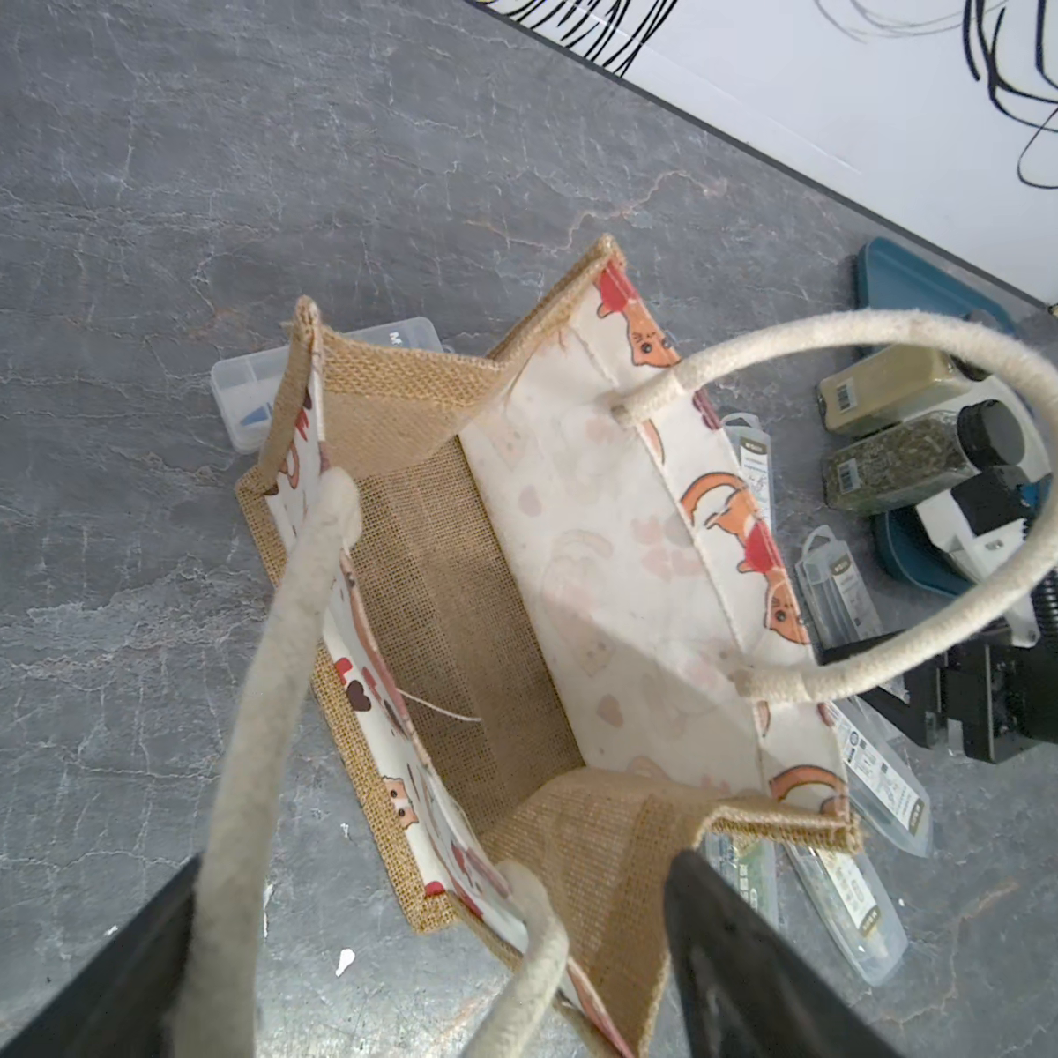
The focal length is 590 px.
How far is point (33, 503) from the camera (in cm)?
26.0
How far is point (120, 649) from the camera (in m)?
0.26
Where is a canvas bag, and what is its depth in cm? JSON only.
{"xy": [540, 465], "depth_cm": 29.1}
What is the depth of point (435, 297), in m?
0.36
